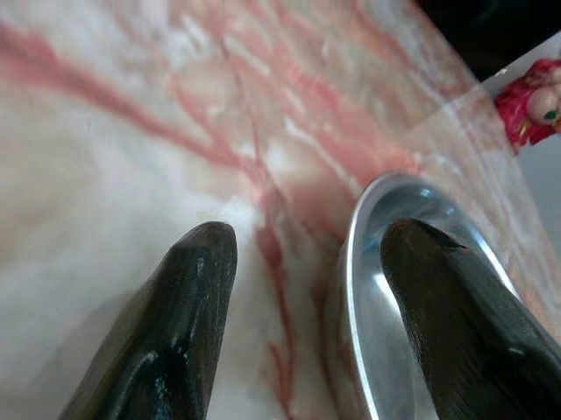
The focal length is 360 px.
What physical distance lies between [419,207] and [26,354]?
0.188 m

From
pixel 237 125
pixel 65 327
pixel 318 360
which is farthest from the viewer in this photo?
pixel 237 125

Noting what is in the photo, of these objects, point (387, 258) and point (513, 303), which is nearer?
point (513, 303)

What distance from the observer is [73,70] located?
5.35 inches

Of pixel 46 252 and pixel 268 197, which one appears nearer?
pixel 46 252

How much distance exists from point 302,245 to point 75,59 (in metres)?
0.128

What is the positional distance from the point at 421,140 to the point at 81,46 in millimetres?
326

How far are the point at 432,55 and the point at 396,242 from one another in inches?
24.71

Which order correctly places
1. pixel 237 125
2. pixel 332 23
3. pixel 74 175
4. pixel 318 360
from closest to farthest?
1. pixel 74 175
2. pixel 318 360
3. pixel 237 125
4. pixel 332 23

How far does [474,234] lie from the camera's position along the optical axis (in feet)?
0.704

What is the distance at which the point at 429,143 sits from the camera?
0.388m

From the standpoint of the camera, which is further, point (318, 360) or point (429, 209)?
point (429, 209)

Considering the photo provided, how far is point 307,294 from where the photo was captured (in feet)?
0.557

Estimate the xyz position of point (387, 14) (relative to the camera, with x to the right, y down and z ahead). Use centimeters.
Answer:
(15.7, -29.8, 53.1)

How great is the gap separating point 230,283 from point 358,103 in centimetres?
24.8

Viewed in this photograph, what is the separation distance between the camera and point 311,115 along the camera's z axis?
24.5 centimetres

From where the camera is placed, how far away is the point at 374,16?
0.479 meters

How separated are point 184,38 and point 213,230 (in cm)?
14.4

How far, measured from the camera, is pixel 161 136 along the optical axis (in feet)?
0.492

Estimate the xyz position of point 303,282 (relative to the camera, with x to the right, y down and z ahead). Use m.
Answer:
(0.009, 0.035, 0.172)

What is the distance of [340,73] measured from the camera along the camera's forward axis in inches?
12.31

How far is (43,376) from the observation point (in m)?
0.090

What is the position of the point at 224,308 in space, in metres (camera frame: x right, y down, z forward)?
(-0.016, 0.027, 0.098)
